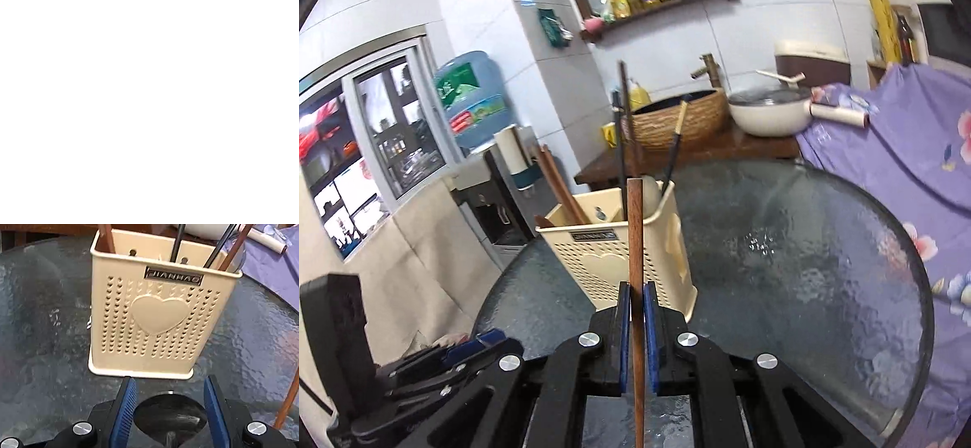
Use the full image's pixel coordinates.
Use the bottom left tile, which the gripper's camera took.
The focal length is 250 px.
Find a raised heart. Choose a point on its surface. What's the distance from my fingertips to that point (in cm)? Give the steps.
Where the fingertips would meet: pixel (170, 382), depth ≈ 13.1 cm
Raised heart: pixel (161, 317), depth ≈ 24.8 cm
Ahead = object depth − fingertip depth = 24.8 − 13.1 = 11.7 cm
Right of the fingertips ≈ -0.9 cm
Down from the fingertips ≈ -3.5 cm
Total distance = √(ahead² + right² + down²) = √(11.7² + (-0.9)² + (-3.5)²) = 12.2 cm
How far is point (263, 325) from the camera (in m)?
0.479
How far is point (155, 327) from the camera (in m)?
0.256
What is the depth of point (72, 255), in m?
0.528
